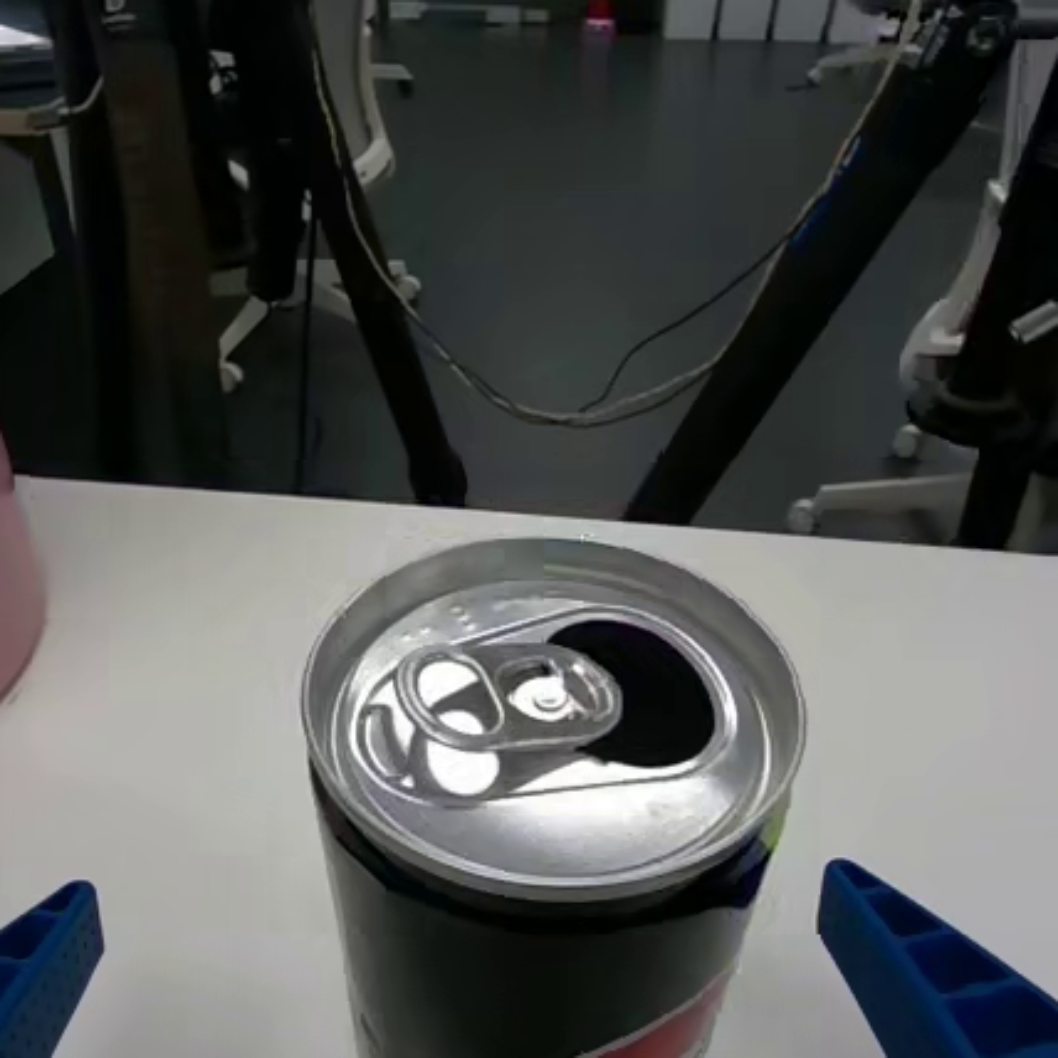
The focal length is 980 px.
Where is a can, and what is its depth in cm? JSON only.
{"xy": [550, 915], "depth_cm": 8.6}
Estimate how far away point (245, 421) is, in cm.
207.9
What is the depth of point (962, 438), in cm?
54.0
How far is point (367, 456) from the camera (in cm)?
201.0
